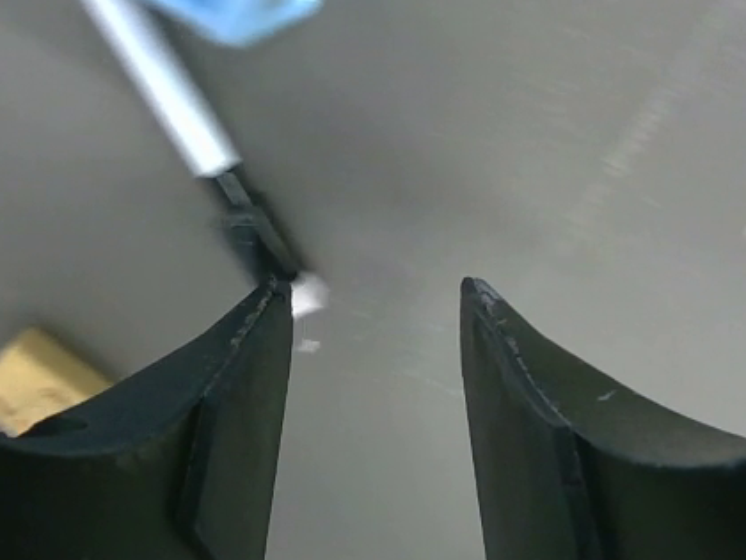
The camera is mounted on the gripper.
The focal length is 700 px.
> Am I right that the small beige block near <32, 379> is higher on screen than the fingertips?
No.
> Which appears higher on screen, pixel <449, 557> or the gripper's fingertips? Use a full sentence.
In the frame, the gripper's fingertips appear higher than pixel <449, 557>.
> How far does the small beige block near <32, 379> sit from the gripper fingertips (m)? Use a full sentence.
The separation between the fingertips and the small beige block near <32, 379> measures 0.095 metres.
